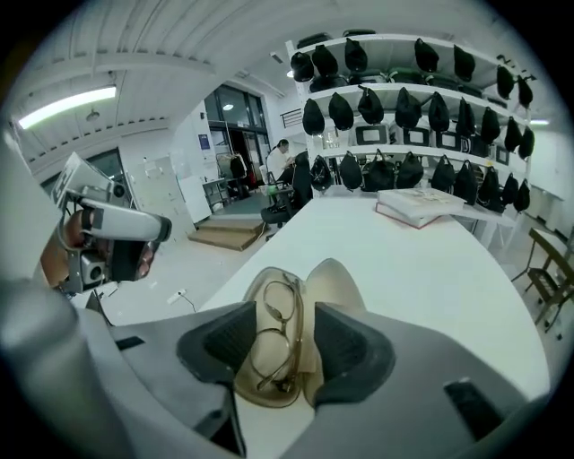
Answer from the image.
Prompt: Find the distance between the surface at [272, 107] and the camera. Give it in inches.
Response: around 172 in

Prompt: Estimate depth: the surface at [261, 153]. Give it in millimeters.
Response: around 4824 mm

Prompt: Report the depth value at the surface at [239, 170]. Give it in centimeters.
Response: around 375 cm

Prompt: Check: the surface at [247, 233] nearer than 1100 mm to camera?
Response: no

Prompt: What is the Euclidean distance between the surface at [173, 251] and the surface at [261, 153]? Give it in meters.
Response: around 4.57 m

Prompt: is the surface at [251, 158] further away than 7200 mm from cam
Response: no

